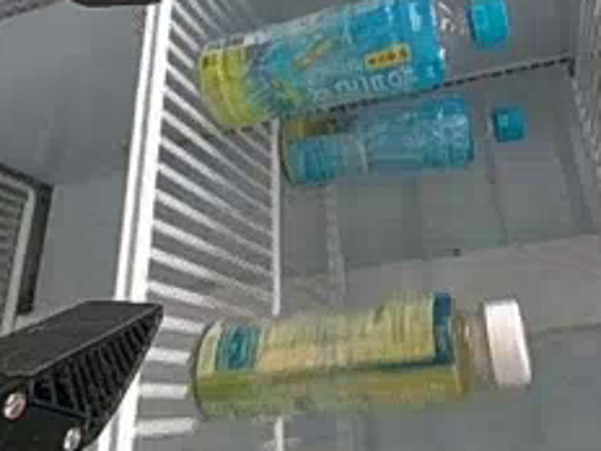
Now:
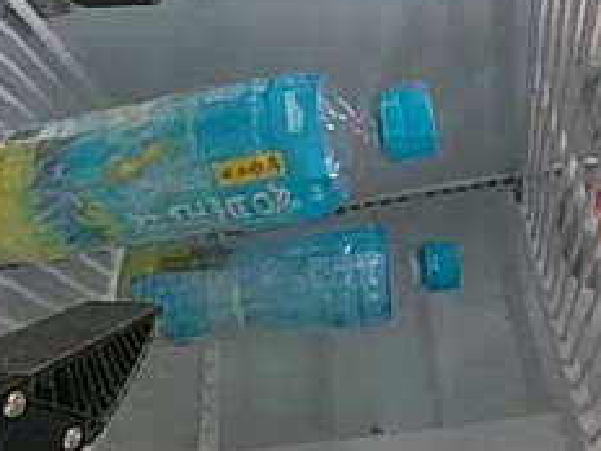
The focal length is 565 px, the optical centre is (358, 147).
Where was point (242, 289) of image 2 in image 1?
[366, 144]
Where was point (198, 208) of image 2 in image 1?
[353, 84]
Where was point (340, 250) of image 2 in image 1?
[436, 114]
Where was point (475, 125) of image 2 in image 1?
[535, 14]
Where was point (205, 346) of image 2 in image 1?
[325, 194]
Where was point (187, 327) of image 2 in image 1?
[327, 172]
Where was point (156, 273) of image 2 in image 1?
[305, 137]
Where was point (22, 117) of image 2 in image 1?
[215, 31]
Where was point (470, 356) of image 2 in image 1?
[530, 197]
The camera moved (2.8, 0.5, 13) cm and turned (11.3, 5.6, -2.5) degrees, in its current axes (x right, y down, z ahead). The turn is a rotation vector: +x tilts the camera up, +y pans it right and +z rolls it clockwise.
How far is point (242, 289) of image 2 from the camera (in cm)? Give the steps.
Same point in image 1: (366, 144)
Lens distortion: small
Without the rotation = (366, 144) rotated by (-11.3, -5.6, 2.5) degrees = (308, 256)
Disparity in x = 308 - 242 = 66 px
Pixels from centre = 308 - 358 = -50 px
Depth = (focal length · move right - pixels from centre · move ahead) / disparity = (565 · 2.8 - (-50) · 13) / 66 = (1582 - (-650)) / 66 = 2232 / 66 = 33.8 cm
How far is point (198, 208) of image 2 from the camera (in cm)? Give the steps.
Same point in image 1: (353, 84)
Lens distortion: small
Without the rotation = (353, 84) rotated by (-11.3, -5.6, 2.5) degrees = (298, 194)
Disparity in x = 298 - 198 = 100 px
Pixels from centre = 298 - 358 = -60 px
Depth = (focal length · move right - pixels from centre · move ahead) / disparity = (565 · 2.8 - (-60) · 13) / 100 = (1582 - (-780)) / 100 = 2362 / 100 = 23.6 cm
